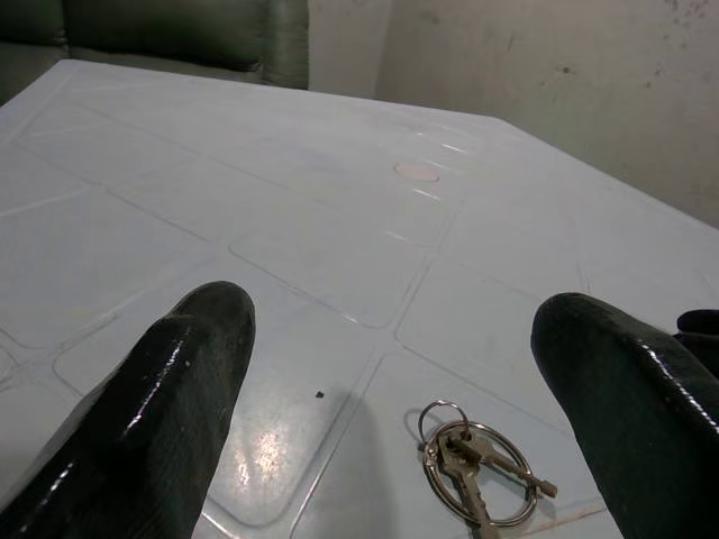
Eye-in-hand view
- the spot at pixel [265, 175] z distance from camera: 39.8cm
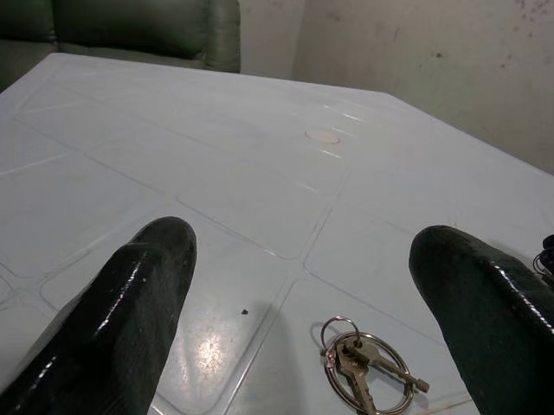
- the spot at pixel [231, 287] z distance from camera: 20.4cm
